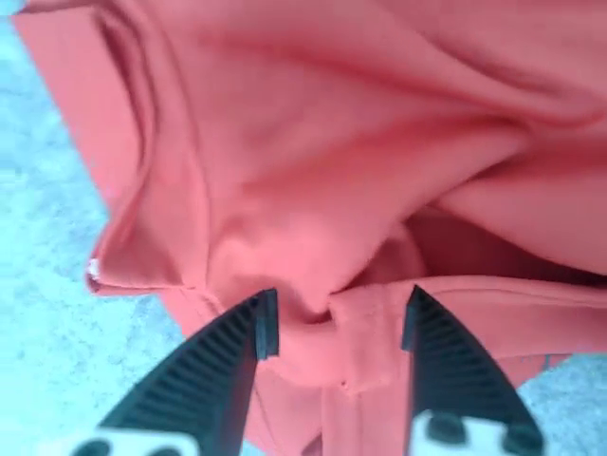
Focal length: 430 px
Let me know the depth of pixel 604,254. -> Around 14.3cm
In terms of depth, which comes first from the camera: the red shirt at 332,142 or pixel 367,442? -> The red shirt at 332,142
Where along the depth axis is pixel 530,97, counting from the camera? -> Around 14.8cm
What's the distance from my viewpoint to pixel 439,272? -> Around 15.7cm
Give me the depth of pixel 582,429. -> Around 18.3cm
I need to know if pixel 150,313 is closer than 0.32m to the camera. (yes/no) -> Yes
